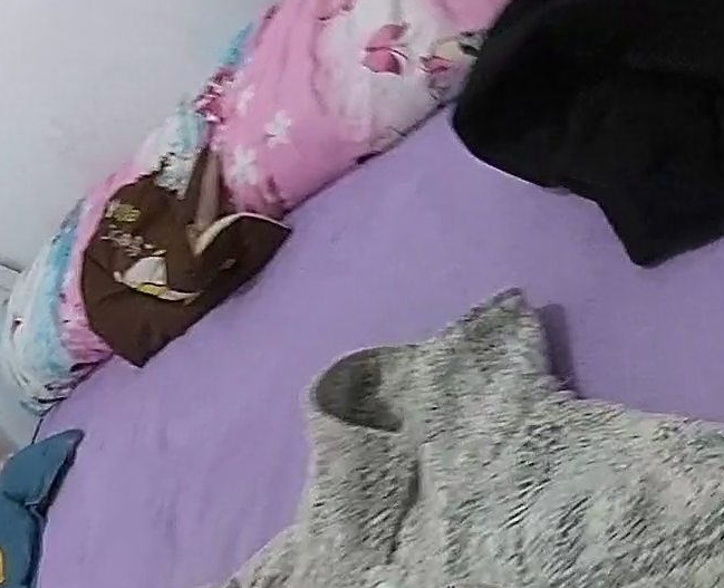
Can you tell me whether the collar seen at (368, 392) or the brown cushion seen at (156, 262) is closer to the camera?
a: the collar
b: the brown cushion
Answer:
a: the collar
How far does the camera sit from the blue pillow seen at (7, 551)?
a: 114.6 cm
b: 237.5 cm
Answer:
a: 114.6 cm
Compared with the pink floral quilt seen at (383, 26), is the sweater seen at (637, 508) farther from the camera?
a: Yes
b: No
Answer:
b: No
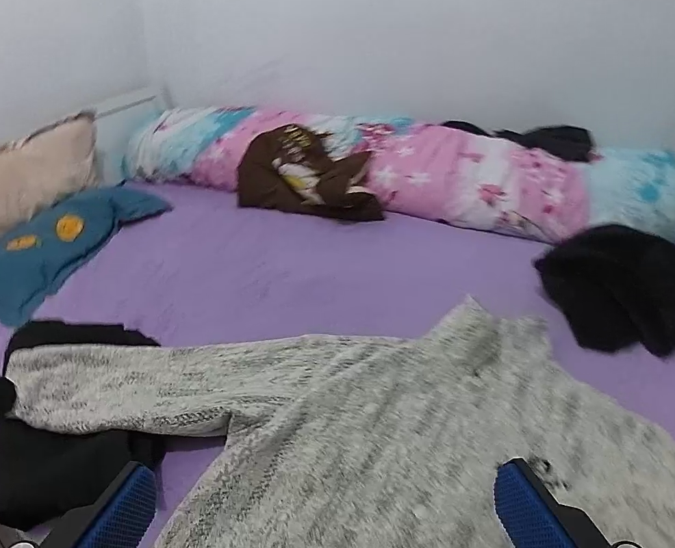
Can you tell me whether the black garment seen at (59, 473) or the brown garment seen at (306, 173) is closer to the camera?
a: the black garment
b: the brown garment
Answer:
a: the black garment
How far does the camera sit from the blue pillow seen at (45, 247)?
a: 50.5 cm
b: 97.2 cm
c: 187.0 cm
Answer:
b: 97.2 cm
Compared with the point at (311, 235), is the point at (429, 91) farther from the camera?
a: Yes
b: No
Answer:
a: Yes
